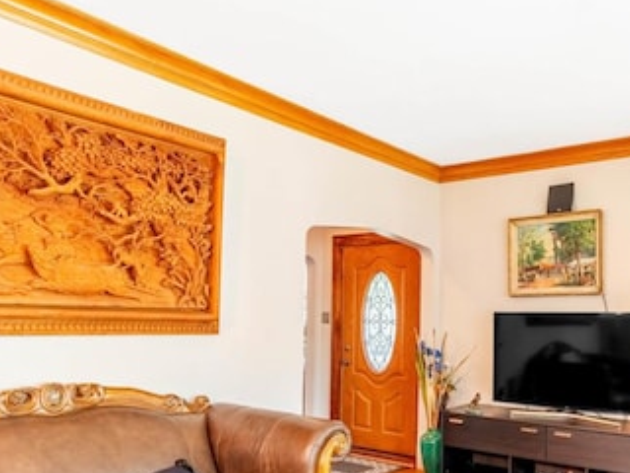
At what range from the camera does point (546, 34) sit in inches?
111

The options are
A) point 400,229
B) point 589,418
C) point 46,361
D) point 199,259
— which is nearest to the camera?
point 46,361

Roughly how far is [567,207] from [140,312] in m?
3.14

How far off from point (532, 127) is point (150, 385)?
114 inches

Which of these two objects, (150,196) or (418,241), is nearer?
(150,196)

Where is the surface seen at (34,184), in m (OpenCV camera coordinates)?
(-1.14, -0.19, 2.60)

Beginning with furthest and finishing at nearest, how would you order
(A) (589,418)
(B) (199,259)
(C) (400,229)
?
(C) (400,229) → (A) (589,418) → (B) (199,259)

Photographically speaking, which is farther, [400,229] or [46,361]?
[400,229]

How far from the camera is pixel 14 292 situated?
248cm

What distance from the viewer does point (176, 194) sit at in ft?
10.1

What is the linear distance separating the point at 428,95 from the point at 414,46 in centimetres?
64

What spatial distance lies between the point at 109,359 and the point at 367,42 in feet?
6.18

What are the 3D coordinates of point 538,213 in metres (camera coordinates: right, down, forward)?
(1.70, -0.15, 4.62)

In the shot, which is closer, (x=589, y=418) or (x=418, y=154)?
(x=589, y=418)

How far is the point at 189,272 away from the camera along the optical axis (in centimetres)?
311

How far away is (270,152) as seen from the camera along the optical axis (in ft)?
12.1

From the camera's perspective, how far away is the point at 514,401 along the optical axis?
4238 millimetres

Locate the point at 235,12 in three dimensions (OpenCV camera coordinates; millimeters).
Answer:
(-327, -916, 2749)

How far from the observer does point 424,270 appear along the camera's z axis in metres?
5.18

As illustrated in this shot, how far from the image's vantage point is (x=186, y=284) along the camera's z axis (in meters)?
3.09

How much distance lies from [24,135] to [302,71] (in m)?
1.40

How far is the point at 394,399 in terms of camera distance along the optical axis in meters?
5.55

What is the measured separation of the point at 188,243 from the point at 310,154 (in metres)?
1.18
